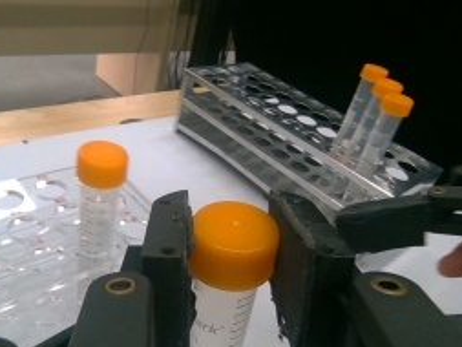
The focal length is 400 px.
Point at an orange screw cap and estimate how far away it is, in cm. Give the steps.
Pixel: (103, 157)
Edge pixels: (77, 165), (126, 165)
Size in the image = 126 - 77 = 49 px
Real size ≈ 1.9 cm
Distance from the camera = focal length * real size / size in the image = 400 * 1.9 / 49 = 15.5 cm
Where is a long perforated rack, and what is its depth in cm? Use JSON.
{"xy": [273, 156], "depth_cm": 36.7}
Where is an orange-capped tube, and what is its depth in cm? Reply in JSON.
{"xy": [234, 229], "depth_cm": 9.2}
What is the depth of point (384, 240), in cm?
18.1
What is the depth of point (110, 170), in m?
0.159
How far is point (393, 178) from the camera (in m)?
0.311
